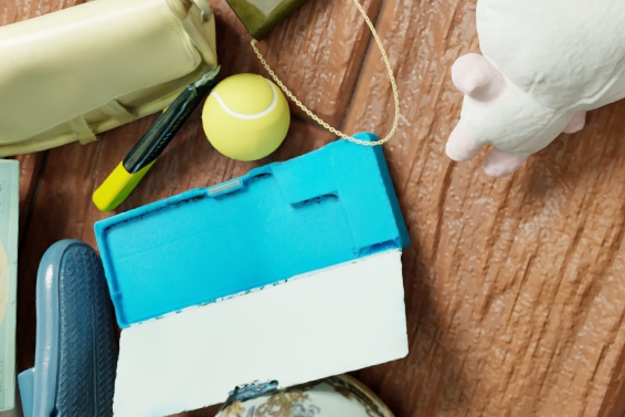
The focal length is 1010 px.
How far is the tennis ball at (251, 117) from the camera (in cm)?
75.7
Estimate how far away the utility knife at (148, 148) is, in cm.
78.5
